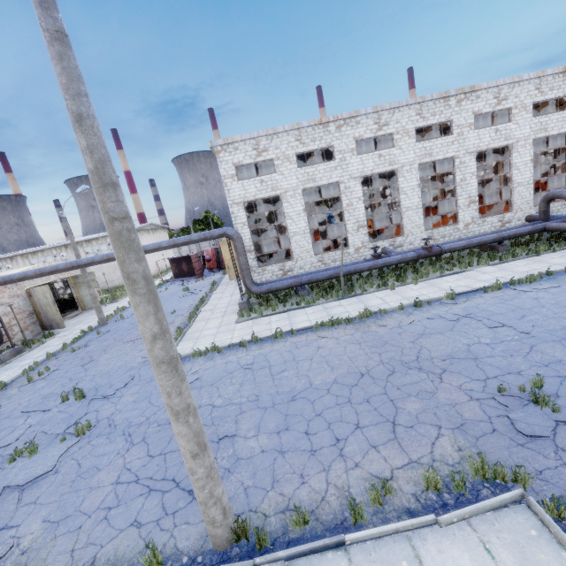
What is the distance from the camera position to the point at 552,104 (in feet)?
102

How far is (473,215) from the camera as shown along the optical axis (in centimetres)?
2248

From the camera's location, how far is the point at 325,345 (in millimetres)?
11406

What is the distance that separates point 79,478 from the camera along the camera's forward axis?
7.27m

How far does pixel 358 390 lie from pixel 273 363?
11.9 feet

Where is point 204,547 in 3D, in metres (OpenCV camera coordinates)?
(-1.39, 4.70, 5.02)

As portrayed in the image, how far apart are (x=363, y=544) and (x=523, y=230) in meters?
21.4

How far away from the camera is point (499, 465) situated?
5324 millimetres

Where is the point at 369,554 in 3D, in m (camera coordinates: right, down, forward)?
(1.35, 4.24, 4.43)

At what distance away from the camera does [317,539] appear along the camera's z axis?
4.77 meters

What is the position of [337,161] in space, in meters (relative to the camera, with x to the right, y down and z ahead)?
(4.02, -9.00, 20.94)

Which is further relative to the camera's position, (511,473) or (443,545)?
(511,473)

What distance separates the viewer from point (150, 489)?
6.46 m

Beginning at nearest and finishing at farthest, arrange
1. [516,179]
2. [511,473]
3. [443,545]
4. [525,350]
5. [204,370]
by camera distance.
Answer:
1. [443,545]
2. [511,473]
3. [525,350]
4. [204,370]
5. [516,179]

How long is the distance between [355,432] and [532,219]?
985 inches

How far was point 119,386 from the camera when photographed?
11672mm

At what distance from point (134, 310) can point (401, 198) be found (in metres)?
22.2

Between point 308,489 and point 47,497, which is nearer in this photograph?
point 308,489

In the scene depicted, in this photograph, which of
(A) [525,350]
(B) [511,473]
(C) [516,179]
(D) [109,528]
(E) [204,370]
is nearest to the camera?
(B) [511,473]

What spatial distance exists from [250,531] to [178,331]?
40.1 ft

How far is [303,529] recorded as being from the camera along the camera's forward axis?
4.97 m

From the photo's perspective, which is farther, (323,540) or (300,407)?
(300,407)

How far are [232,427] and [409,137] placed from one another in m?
22.4
